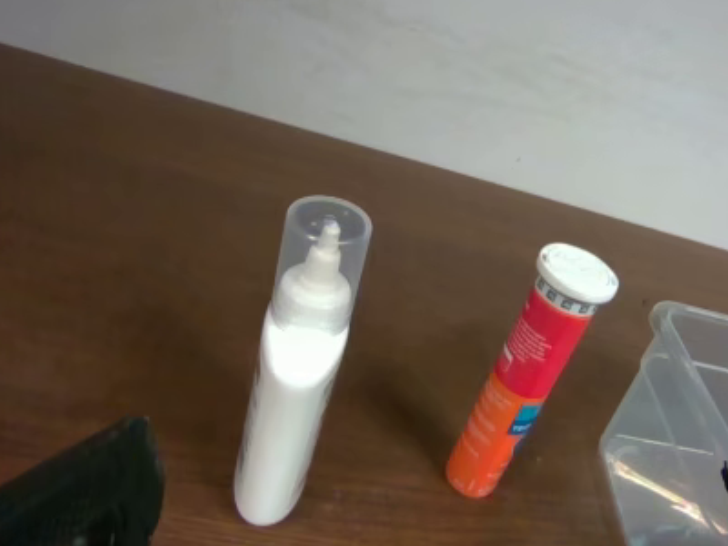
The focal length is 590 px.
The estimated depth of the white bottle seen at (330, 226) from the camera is 20.1 cm.
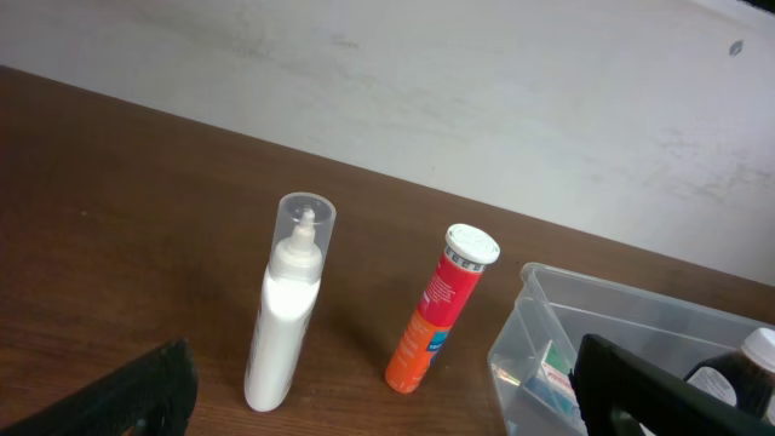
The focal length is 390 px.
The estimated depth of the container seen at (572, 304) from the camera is 32.7 cm.
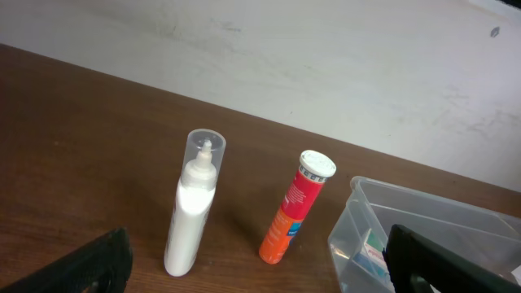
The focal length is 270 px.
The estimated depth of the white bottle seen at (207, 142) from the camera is 20.0 cm.
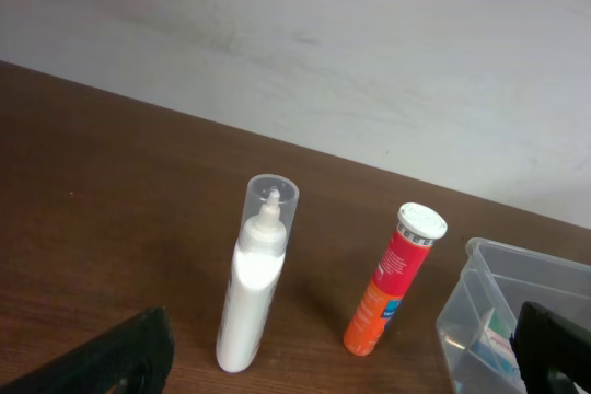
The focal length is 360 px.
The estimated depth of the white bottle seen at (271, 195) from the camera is 20.0 cm.
